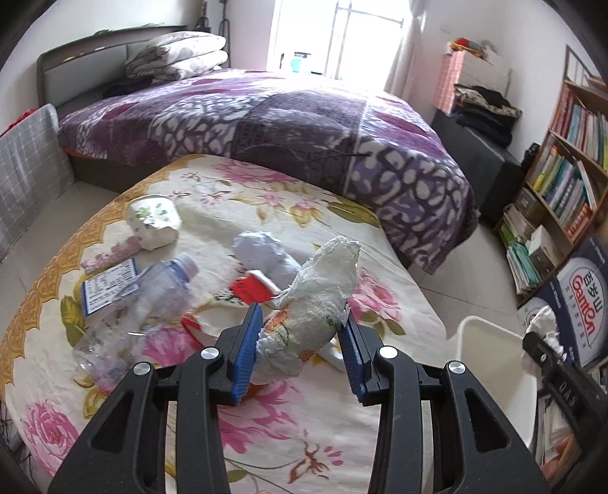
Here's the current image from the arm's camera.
distant one of the spot at pixel [281, 97], the spot at pixel [256, 316]: The spot at pixel [281, 97].
extra camera distance the spot at pixel [409, 160] compared to the spot at pixel [308, 374]: 0.202 metres.
the spot at pixel [108, 348] range from camera: 0.184 metres.
